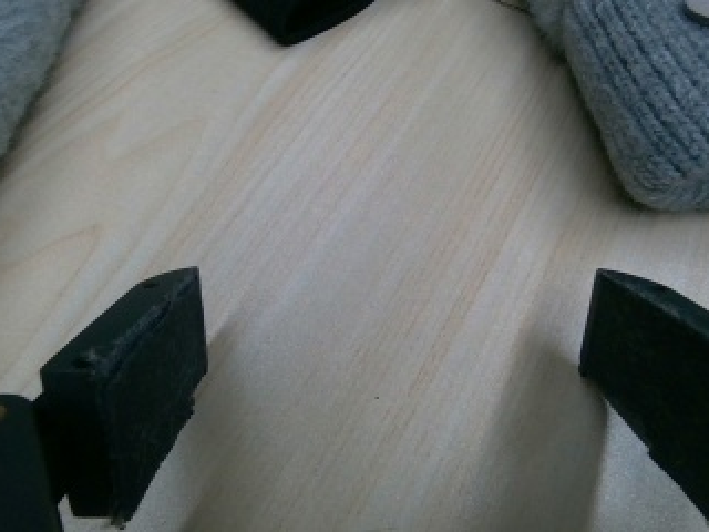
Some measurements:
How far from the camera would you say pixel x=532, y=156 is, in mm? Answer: 132
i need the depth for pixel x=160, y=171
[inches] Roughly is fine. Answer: 5
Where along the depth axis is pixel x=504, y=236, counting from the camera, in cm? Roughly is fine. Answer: 12
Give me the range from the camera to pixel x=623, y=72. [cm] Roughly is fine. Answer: 11
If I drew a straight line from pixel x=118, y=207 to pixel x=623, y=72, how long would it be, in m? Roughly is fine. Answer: 0.13
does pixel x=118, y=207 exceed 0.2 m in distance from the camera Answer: No.
